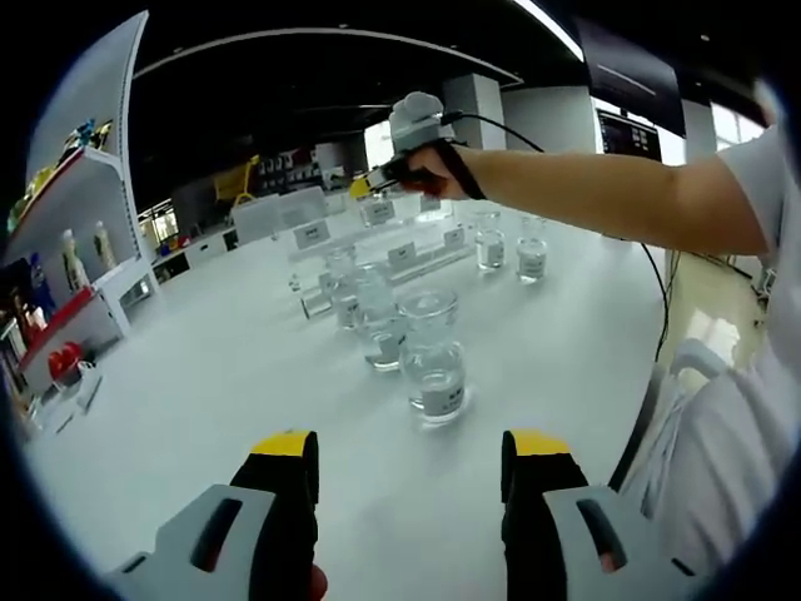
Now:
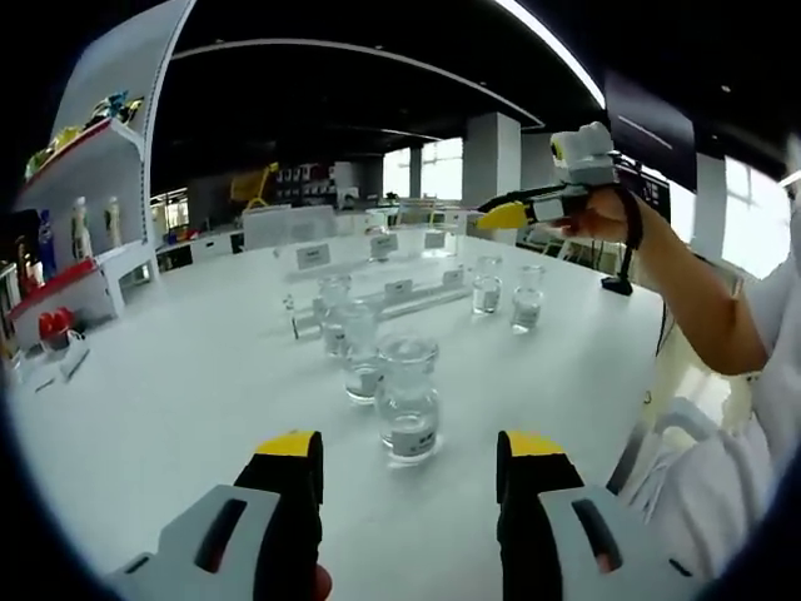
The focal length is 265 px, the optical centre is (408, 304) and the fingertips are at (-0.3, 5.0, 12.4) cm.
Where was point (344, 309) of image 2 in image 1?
[355, 277]
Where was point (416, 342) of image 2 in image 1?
[434, 295]
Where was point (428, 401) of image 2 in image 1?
[451, 356]
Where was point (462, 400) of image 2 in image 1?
[481, 356]
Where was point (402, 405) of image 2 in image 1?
[427, 363]
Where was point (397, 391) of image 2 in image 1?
[421, 348]
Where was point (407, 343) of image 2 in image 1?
[425, 298]
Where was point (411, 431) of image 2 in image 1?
[439, 389]
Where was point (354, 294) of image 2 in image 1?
[361, 263]
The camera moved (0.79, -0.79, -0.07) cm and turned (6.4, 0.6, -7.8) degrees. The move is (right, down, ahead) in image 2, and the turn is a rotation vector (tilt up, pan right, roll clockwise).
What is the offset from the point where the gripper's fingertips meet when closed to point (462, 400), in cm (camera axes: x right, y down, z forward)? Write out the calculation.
In image 1: (481, 356)
Lens distortion: too large to triangulate
Depth ≈ 23.5 cm
Right of the camera ≈ 5.1 cm
Down from the camera ≈ 9.0 cm
From the fingertips = (right, down, depth) − fingertips = (5.1, 9.0, 23.5) − (-0.3, 5.0, 12.4) = (5.4, 4.0, 11.1) cm
Would the fingertips close on that exact spot? no
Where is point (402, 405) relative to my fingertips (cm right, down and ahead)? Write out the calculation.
In image 1: (427, 363)
Lens distortion: too large to triangulate
Depth ≈ 15.9 cm
Right of the camera ≈ -0.4 cm
Down from the camera ≈ 6.3 cm
From the fingertips = (right, down, depth) − fingertips = (-0.4, 6.3, 15.9) − (-0.3, 5.0, 12.4) = (-0.1, 1.3, 3.5) cm
Would the fingertips close on that exact spot? no
